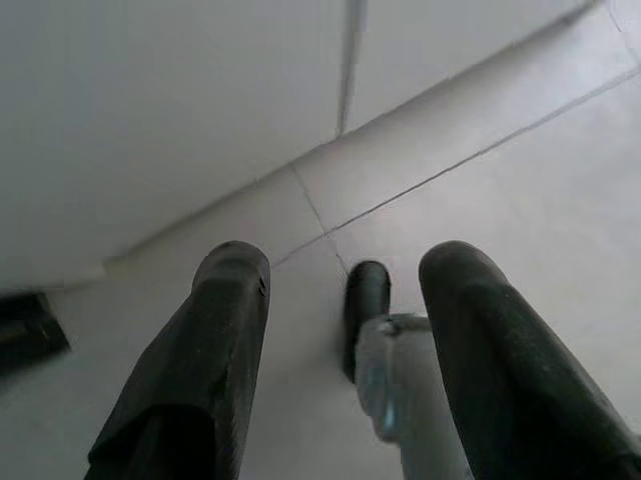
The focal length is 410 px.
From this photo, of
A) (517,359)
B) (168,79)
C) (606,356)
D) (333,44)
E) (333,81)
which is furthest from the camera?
(606,356)

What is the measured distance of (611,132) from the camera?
25.10 inches

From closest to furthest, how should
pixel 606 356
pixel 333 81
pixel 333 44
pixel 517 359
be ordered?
pixel 517 359 → pixel 333 44 → pixel 333 81 → pixel 606 356

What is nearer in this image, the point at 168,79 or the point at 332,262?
the point at 168,79

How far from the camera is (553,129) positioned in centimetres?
63.9

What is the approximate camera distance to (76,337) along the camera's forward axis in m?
0.676

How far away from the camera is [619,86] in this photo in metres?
0.638

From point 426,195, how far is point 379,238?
3.95 inches

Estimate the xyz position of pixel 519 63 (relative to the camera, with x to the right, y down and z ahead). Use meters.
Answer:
(0.309, -0.278, 0.641)

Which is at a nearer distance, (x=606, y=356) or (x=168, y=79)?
(x=168, y=79)

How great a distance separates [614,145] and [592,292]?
0.767ft

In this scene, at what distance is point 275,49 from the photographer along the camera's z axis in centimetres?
26.0

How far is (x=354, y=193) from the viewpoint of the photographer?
0.651m

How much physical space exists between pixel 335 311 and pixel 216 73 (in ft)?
1.535

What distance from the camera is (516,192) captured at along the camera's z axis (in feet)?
2.094

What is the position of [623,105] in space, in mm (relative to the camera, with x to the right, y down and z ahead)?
(471, -211, 638)

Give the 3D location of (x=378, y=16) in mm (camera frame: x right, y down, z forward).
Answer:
(40, -163, 298)

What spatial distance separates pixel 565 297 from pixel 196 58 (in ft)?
2.086

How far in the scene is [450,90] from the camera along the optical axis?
641mm

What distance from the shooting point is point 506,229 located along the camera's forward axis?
638mm

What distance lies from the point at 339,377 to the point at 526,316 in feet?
2.014

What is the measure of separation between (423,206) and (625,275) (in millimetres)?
331

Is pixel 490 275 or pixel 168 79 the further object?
pixel 168 79
